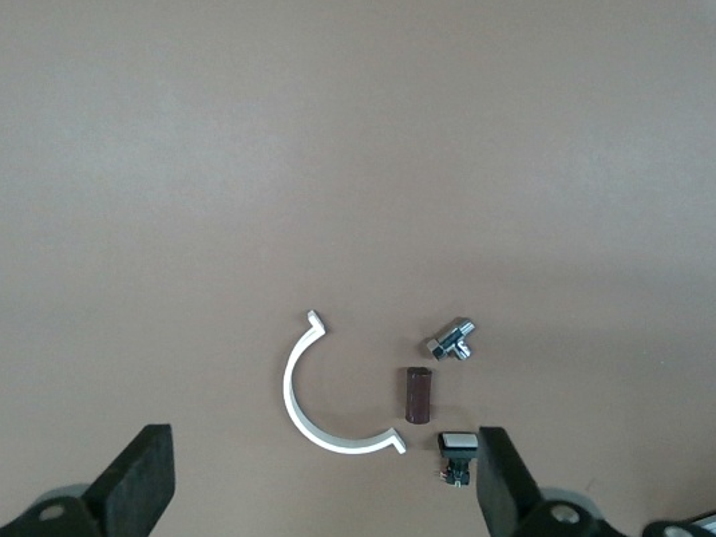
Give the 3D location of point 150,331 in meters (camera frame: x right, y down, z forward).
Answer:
(-0.244, 0.074, 0.610)

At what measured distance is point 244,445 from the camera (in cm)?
63.1

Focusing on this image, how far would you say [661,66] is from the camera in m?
0.590

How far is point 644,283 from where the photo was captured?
62.2cm

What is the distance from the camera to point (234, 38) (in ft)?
1.872

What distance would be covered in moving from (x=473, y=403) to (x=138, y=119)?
51.3cm

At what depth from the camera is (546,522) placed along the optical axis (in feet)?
0.341

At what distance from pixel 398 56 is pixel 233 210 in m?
0.255

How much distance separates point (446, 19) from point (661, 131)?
0.930 feet

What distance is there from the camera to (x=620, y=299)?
623 mm

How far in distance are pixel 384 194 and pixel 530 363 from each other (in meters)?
0.270

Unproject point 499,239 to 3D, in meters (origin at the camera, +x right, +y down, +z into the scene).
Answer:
(0.166, -0.035, 0.609)

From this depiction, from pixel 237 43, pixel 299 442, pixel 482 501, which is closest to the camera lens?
pixel 482 501

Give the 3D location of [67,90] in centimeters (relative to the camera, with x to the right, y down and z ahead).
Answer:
(-32.5, -19.9, 57.3)

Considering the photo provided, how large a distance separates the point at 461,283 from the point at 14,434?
22.30 inches

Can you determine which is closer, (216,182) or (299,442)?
(216,182)

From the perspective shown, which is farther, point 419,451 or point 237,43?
point 419,451

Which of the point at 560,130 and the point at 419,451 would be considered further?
the point at 419,451

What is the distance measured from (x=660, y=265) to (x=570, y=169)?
0.162 m

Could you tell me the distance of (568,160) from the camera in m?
0.600

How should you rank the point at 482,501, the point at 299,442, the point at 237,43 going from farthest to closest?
1. the point at 299,442
2. the point at 237,43
3. the point at 482,501

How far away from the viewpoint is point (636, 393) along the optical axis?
639 mm

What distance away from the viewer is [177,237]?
0.597 meters
